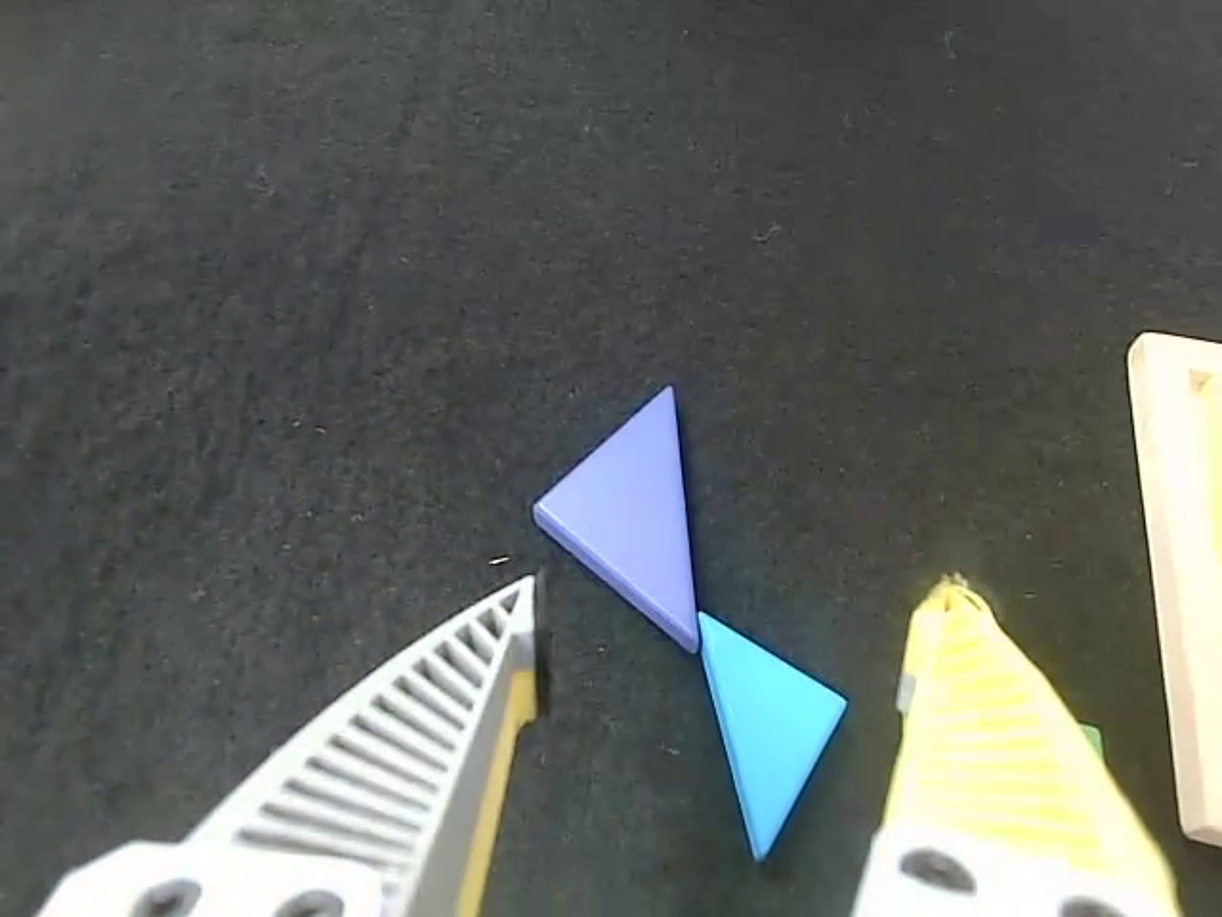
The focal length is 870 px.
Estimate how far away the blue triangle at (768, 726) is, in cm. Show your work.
Real size ≈ 2.6 cm
Edges: (722, 739), (847, 706)
Apparent size = √((847 − 722)² + (739 − 706)²) = 129 px
Depth = focal length × real size / apparent size = 870 × 2.6 / 129 = 17.5 cm
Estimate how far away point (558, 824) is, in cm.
17.0
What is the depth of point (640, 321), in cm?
23.4
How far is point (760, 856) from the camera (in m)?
0.161
